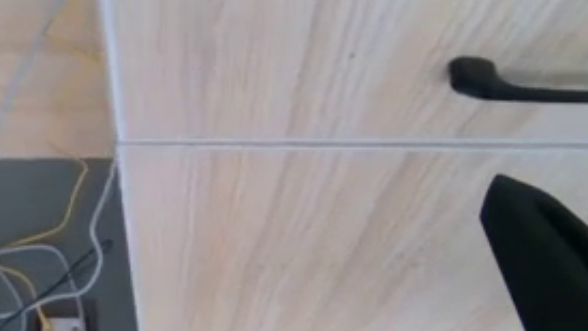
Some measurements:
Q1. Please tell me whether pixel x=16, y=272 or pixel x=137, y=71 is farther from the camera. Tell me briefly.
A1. Pixel x=16, y=272 is the farther one.

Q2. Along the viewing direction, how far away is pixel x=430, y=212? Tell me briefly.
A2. Close to 49.3 cm.

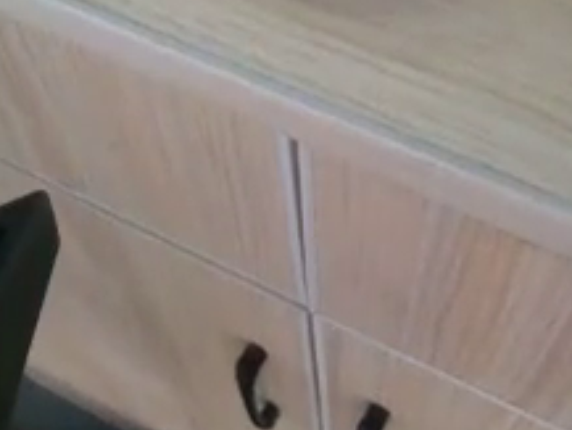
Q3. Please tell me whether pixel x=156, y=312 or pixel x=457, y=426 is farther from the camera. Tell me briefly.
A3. Pixel x=156, y=312 is the farther one.

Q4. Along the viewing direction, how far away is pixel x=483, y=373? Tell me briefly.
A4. Close to 33.3 cm.

